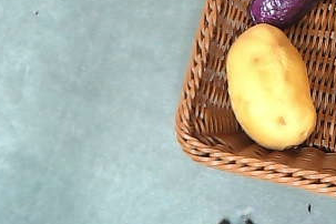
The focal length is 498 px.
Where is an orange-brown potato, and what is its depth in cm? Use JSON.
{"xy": [269, 85], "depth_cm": 33.9}
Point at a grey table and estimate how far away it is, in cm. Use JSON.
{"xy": [36, 68], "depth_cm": 49.2}
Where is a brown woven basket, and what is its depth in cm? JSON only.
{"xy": [213, 68], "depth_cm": 37.7}
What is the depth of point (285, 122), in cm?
34.3
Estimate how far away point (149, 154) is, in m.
0.43
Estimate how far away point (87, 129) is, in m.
0.46
